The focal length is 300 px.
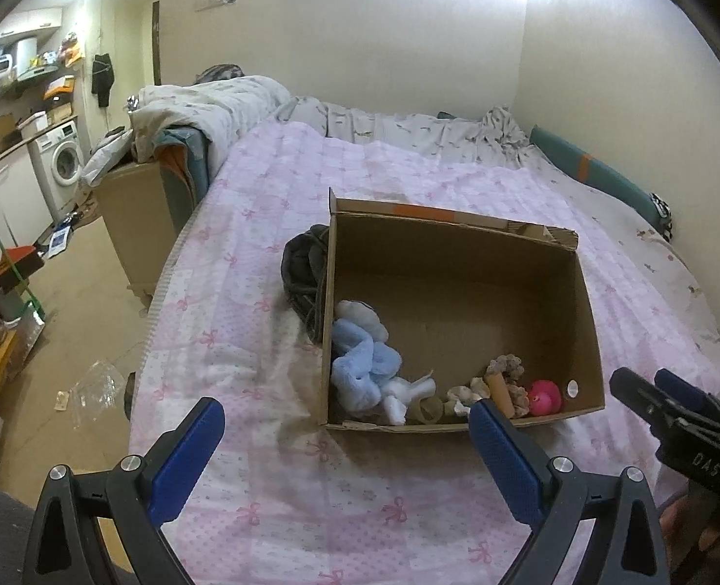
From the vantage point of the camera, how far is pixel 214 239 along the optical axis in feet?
1.39

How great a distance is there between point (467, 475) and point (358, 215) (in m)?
0.27

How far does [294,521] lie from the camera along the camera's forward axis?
0.629 feet

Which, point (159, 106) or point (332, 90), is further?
point (332, 90)

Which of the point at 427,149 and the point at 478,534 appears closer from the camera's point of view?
the point at 478,534

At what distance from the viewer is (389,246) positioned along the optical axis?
0.31 meters

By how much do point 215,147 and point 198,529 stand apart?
1.910ft

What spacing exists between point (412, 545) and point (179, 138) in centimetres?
62.7

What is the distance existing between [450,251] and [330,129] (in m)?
0.83

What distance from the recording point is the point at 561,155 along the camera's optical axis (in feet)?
3.70

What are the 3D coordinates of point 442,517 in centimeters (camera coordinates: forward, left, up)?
(20.6, -7.7, -19.9)

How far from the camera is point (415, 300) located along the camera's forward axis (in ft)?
1.14

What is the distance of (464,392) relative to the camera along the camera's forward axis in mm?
284

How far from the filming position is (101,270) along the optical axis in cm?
110.3

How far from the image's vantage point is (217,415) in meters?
0.10

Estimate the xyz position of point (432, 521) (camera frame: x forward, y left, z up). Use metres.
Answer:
(0.204, -0.067, -0.200)

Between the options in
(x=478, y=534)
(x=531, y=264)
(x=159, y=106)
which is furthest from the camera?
(x=159, y=106)

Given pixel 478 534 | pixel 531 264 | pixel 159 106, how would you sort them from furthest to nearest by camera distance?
1. pixel 159 106
2. pixel 531 264
3. pixel 478 534

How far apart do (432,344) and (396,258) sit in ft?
0.34

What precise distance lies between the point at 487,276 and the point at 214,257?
372mm

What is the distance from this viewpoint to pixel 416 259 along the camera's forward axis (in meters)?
0.33

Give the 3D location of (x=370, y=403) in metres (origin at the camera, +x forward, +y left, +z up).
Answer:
(0.247, -0.009, -0.096)
